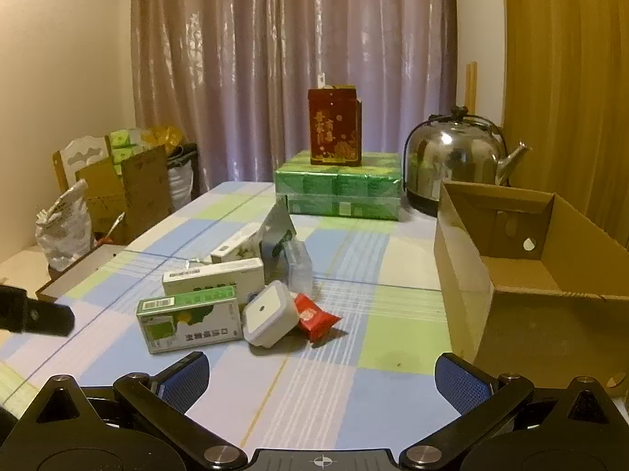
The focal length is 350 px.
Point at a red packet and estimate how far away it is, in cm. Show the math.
Position in the image: (315, 316)
Edge pixels: (302, 330), (318, 306)
Size in the image = √((318 - 302)² + (330 - 306)²) = 29 px
True size ≈ 3.4 cm
Depth = focal length · true size / size in the image = 350 · 3.4 / 29 = 41.0 cm
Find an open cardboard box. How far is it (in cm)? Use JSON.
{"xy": [549, 276], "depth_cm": 49.1}
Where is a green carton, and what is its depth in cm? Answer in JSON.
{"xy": [190, 320], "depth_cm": 35.6}
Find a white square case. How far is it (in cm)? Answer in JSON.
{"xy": [270, 314], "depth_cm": 35.7}
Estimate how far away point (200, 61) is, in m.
1.543
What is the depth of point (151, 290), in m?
0.483
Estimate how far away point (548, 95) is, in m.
0.643
